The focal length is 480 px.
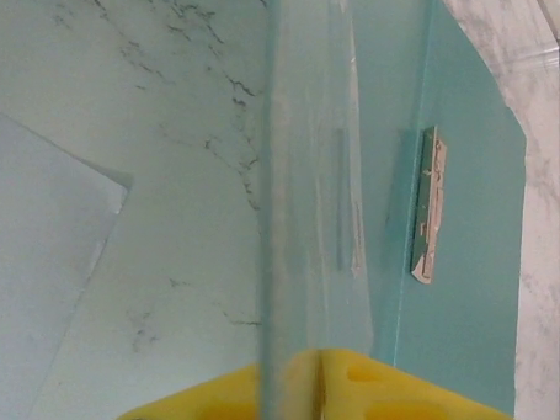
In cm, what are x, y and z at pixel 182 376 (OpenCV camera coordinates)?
(-3.2, 5.6, 16.2)

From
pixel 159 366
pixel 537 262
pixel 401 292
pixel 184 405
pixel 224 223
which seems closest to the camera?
pixel 184 405

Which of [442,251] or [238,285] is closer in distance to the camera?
[238,285]

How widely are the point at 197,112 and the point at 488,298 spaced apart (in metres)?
0.301

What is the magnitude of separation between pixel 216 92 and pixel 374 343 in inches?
5.77

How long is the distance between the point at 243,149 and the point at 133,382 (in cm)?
9.1

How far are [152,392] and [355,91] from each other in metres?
0.174

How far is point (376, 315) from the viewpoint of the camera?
0.247 meters

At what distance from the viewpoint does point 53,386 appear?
0.132 meters

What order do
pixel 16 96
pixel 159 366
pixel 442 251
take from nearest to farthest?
pixel 16 96 < pixel 159 366 < pixel 442 251

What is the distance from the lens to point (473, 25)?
1.295ft

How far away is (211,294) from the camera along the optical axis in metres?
0.173

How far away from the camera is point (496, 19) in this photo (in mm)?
445

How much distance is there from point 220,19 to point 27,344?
12.9cm

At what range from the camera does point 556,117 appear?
61.6 cm

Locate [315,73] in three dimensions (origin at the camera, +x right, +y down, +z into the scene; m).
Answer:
(0.017, -0.064, 0.225)

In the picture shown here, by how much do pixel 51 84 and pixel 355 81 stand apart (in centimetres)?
15.7

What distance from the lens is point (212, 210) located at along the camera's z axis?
0.577 feet

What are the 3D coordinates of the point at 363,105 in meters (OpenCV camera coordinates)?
(0.045, -0.056, 0.257)

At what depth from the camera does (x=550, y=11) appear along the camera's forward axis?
623 mm

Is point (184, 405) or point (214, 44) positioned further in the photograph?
point (214, 44)

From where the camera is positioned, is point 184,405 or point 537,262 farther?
point 537,262

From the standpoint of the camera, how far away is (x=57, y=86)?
13.9 cm
